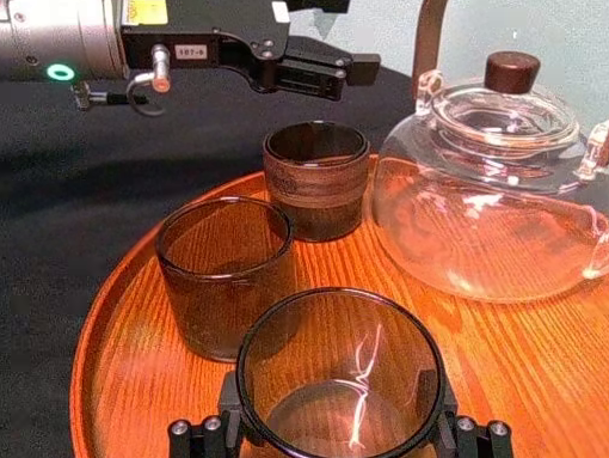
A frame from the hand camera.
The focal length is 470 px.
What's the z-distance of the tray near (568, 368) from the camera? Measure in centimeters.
Roughly 22 centimeters.
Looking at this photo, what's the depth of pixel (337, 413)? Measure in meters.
I'd estimate 0.19 meters.
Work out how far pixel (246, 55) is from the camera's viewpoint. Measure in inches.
I'd estimate 11 inches.
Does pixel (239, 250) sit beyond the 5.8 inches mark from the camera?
Yes.
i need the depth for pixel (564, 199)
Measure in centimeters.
That's 23 centimeters.
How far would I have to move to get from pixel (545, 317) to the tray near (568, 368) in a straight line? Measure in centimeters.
Approximately 3 centimeters.
